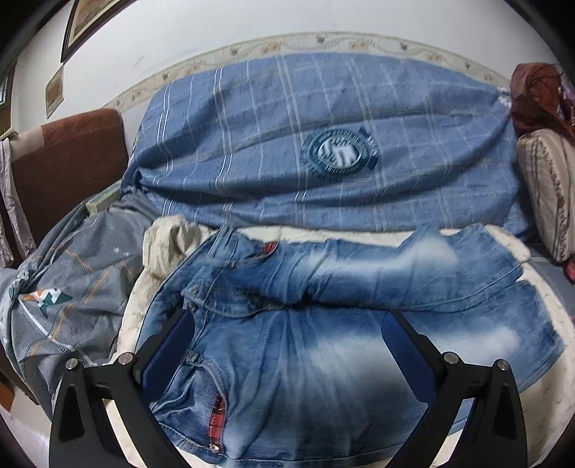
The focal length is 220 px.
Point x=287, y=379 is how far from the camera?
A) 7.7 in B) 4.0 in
A)
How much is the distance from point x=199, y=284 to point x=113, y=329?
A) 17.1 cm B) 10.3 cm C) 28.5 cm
A)
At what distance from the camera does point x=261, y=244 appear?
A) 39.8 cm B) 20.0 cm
A)
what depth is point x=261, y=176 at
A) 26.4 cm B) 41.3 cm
B)
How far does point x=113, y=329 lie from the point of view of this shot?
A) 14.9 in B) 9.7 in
B)
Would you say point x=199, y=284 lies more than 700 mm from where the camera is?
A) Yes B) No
B)
